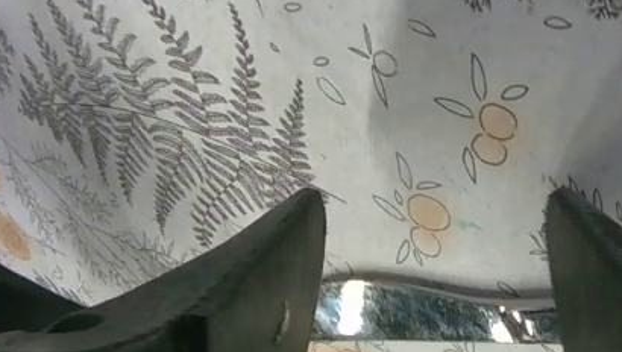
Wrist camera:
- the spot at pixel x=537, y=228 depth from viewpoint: 15 cm.
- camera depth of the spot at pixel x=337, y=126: 18 cm.
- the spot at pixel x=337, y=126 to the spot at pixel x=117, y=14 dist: 9 cm.
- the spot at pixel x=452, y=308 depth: 18 cm.
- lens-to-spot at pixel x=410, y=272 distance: 19 cm.
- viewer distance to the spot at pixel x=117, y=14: 22 cm.
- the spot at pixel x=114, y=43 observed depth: 23 cm.
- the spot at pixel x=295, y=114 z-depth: 19 cm.
